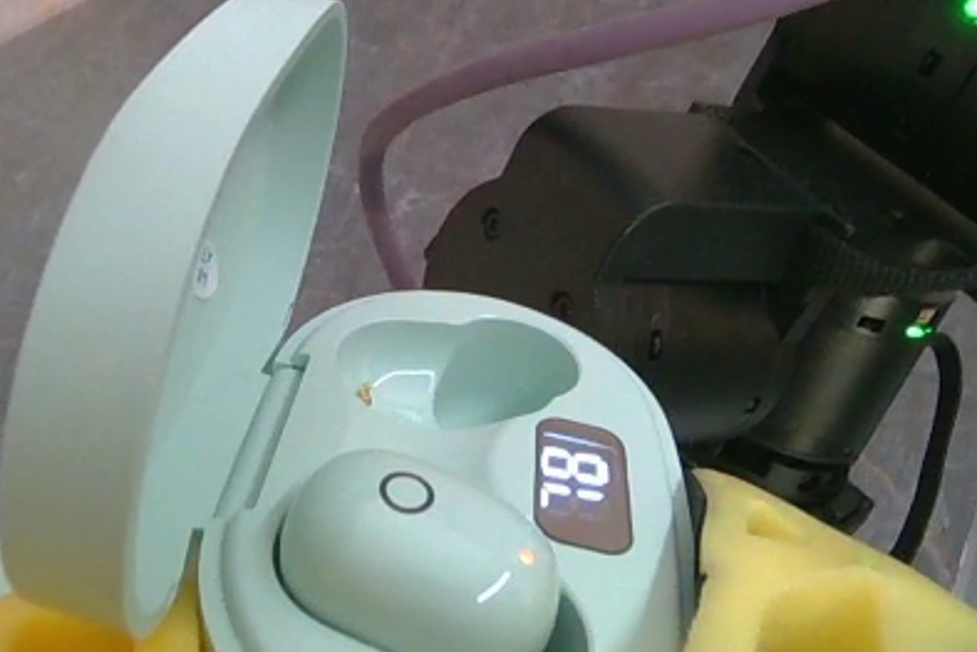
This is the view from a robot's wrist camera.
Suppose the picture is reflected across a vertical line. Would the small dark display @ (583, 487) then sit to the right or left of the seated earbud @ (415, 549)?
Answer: left
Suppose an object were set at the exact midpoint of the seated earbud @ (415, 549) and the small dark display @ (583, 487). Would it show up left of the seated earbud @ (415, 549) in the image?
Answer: no
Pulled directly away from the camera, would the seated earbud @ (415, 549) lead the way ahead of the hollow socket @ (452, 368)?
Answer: no
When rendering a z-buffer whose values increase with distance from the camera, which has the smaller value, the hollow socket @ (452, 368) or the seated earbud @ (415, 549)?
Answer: the seated earbud
